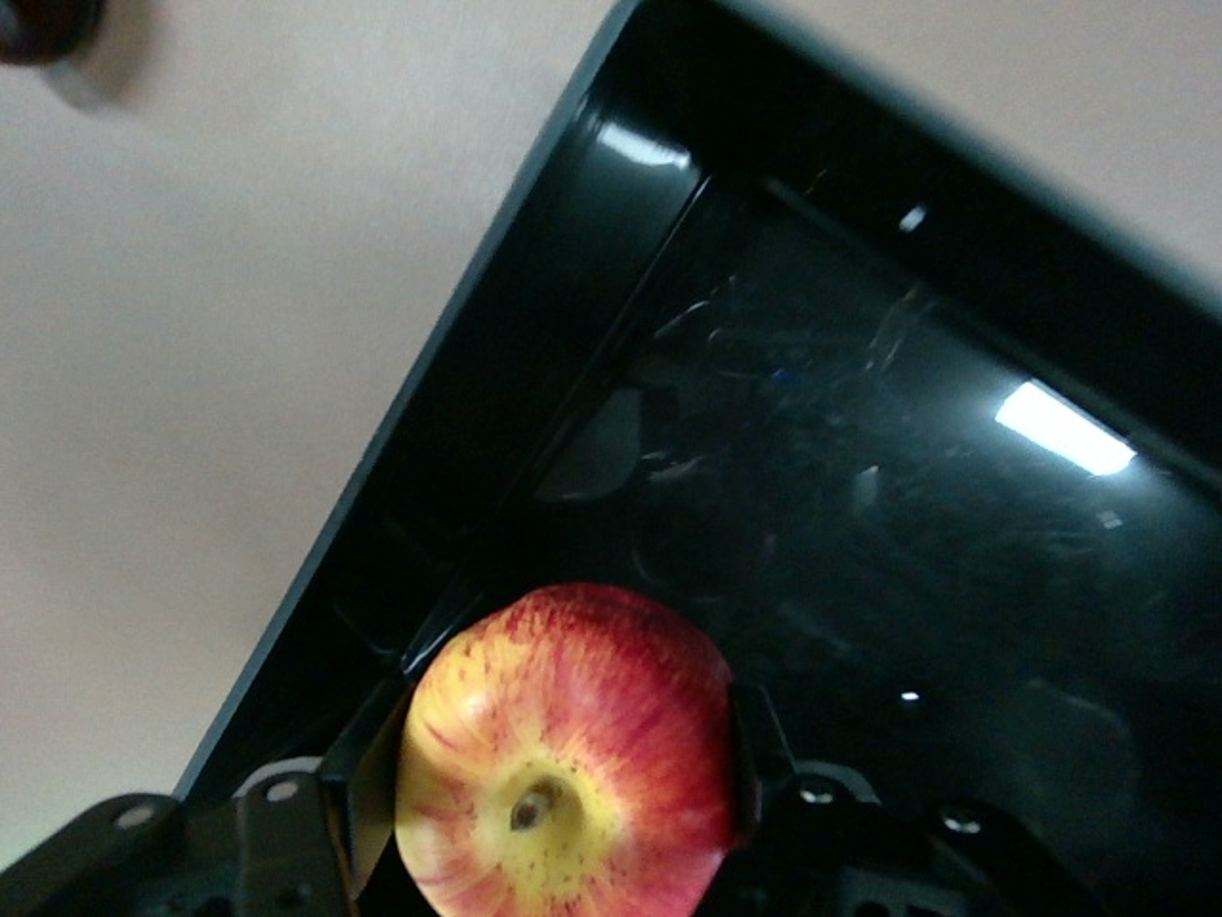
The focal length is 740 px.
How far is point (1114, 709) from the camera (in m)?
0.23
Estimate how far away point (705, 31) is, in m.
0.14
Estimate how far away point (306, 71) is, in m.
0.26
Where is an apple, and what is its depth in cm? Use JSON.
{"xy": [566, 765], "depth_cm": 13.2}
